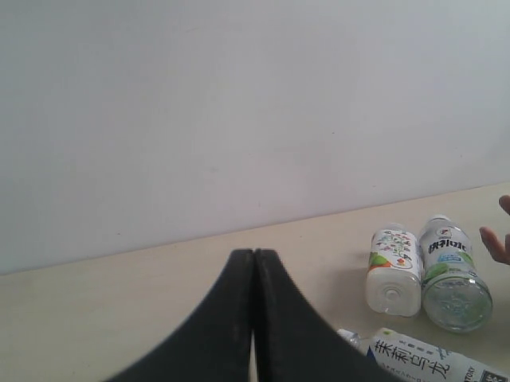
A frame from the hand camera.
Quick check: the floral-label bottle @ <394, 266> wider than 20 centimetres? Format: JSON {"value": false}
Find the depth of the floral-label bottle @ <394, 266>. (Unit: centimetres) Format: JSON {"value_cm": 47.1}
